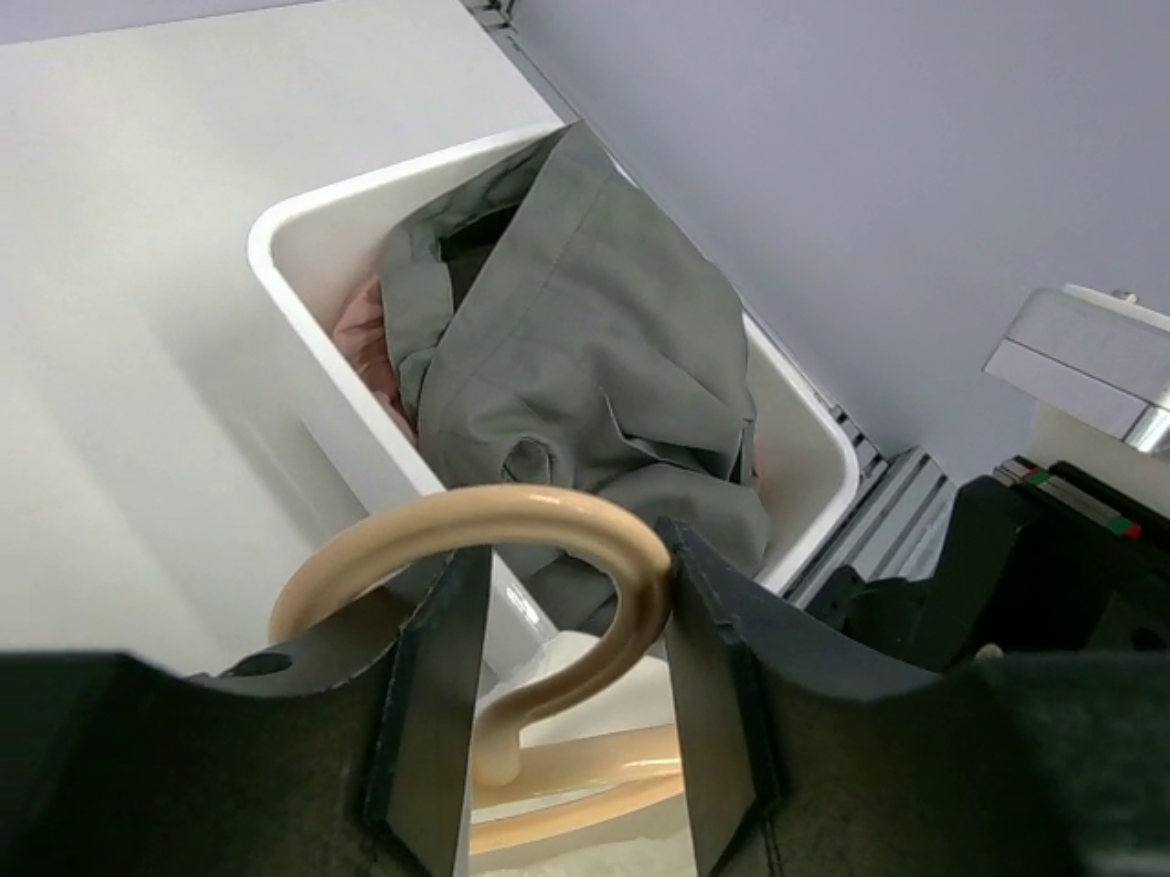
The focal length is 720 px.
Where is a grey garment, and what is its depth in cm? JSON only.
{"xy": [585, 311], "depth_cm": 43.5}
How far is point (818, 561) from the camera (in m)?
0.68
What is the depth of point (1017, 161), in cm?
60.6
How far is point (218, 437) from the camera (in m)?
0.49
